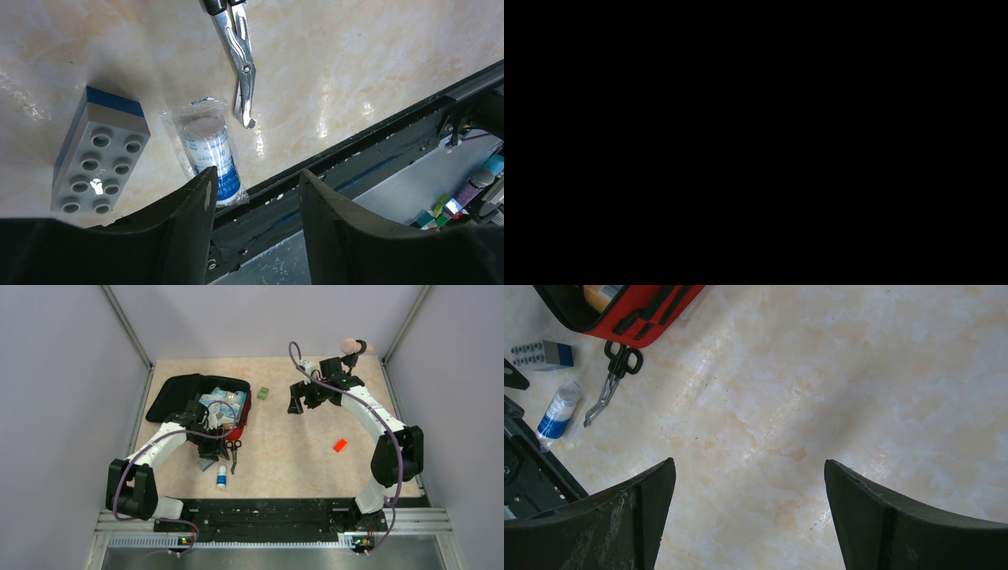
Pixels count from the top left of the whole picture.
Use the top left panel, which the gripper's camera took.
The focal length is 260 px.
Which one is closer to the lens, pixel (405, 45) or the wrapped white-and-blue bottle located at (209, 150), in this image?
wrapped white-and-blue bottle located at (209, 150)
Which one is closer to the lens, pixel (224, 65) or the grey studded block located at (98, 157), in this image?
grey studded block located at (98, 157)
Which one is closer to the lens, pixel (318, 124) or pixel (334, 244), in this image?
pixel (334, 244)
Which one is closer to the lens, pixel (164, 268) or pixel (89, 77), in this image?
pixel (164, 268)
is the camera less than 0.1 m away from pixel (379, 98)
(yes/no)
no
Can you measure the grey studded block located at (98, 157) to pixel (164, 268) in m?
0.091
